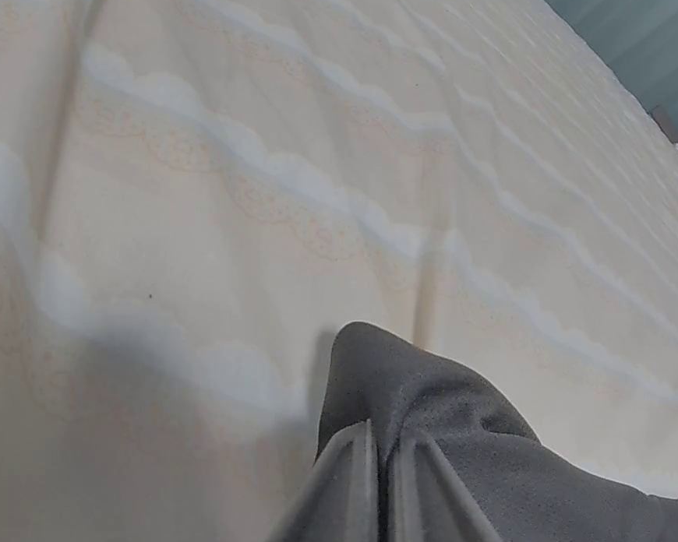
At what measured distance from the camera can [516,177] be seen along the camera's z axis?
24.9 cm

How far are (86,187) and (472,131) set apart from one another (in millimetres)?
218

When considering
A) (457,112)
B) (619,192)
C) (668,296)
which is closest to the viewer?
(457,112)

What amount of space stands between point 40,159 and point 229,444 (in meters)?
0.093

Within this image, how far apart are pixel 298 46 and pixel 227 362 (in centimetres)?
15.3

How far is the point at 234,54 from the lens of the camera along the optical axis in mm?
156

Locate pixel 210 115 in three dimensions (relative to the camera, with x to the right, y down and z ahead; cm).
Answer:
(-4.7, -5.5, 13.7)

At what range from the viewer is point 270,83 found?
16.1cm

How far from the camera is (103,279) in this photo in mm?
99

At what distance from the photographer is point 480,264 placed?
18.6cm

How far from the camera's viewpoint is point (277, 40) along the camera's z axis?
0.175m

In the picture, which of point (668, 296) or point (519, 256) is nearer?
point (519, 256)

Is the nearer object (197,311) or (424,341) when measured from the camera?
(197,311)

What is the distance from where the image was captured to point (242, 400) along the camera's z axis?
10.7cm

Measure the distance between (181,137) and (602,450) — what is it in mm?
249

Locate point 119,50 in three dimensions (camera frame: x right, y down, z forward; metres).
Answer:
(-0.082, -0.078, 0.125)

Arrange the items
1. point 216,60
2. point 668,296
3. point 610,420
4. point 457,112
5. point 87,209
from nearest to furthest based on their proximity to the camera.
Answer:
point 87,209
point 216,60
point 610,420
point 457,112
point 668,296

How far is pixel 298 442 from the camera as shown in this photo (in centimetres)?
11.1

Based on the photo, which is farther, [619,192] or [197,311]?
[619,192]

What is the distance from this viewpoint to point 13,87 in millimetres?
98

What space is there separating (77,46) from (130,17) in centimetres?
3.0

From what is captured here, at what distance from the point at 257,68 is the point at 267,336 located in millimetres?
114

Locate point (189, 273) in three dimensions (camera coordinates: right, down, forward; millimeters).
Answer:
(-42, 1, 112)
